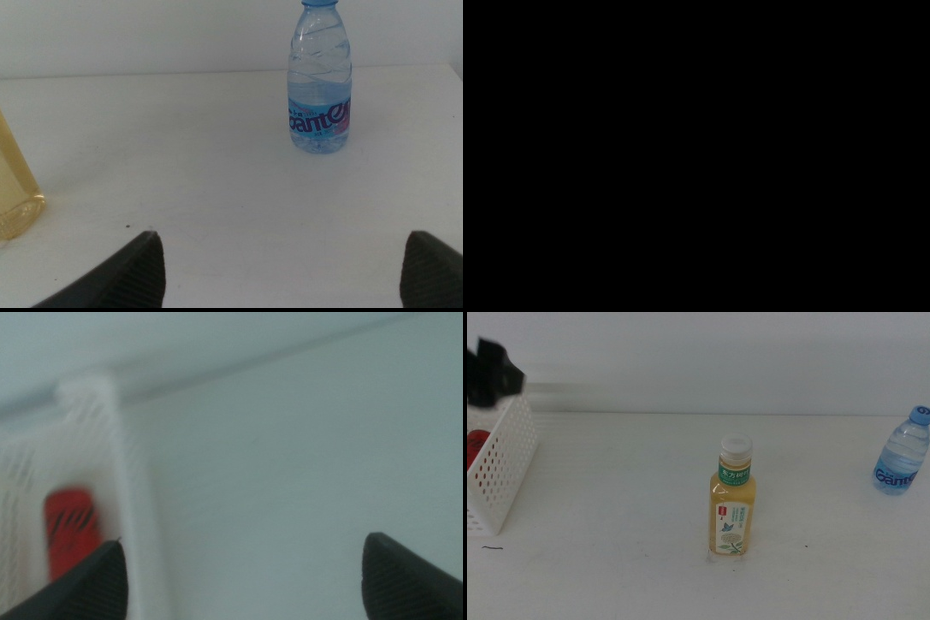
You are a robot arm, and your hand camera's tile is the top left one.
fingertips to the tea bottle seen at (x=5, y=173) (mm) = 311
